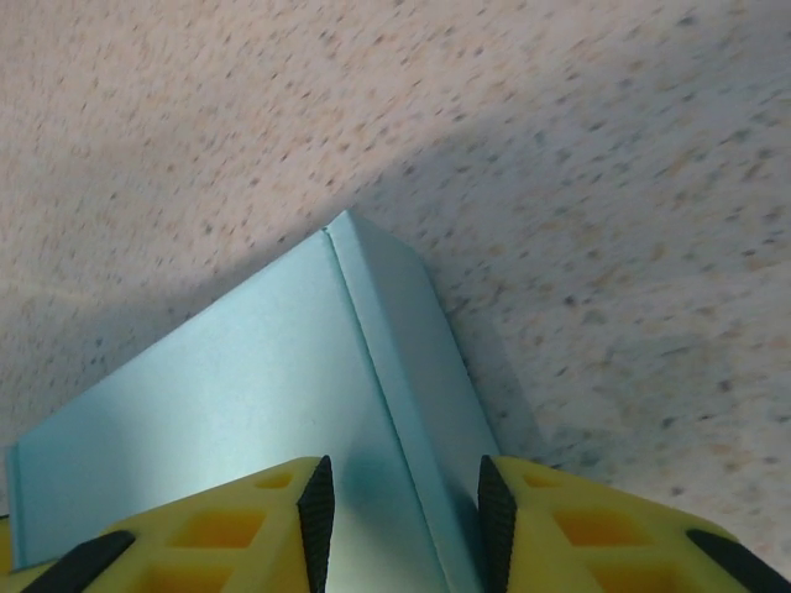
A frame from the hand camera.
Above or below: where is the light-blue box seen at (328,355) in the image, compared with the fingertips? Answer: The light-blue box seen at (328,355) appears above the fingertips in the image.
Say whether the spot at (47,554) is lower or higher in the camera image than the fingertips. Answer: The spot at (47,554) is lower in the camera image.
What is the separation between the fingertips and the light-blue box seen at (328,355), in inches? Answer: Distance is 1.2 in.
